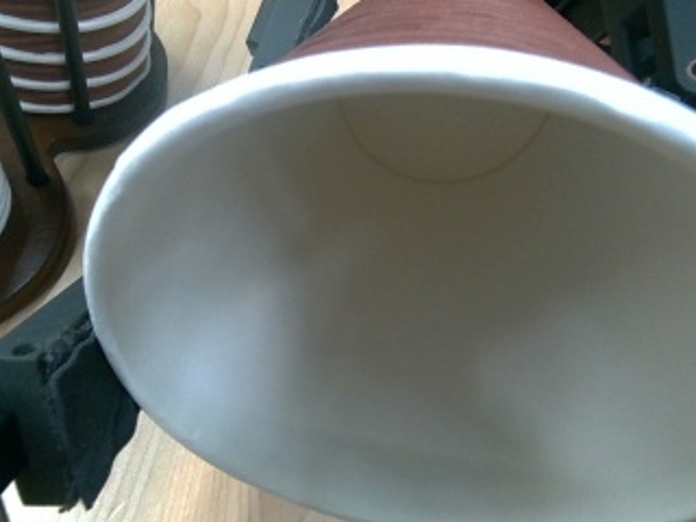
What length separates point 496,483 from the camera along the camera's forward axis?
0.083 meters

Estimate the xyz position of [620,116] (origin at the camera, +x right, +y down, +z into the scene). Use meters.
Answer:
(0.021, -0.011, 0.036)

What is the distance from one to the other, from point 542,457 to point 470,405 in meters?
0.015

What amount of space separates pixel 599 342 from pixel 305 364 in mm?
53

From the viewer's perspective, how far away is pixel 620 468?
72 mm

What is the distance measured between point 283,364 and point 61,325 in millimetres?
41

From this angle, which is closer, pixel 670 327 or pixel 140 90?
pixel 670 327

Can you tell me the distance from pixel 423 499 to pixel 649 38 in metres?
0.111

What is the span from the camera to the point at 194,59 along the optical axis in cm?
26.9

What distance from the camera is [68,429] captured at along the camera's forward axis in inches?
2.34

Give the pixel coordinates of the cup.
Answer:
[444,270]

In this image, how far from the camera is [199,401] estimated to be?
78mm

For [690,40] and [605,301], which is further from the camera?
[690,40]

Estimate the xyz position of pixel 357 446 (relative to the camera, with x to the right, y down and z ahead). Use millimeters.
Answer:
(2, 35, 89)

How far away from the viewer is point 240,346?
8.6 cm

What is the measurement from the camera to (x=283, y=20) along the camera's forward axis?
3.99 inches

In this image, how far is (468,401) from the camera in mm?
92
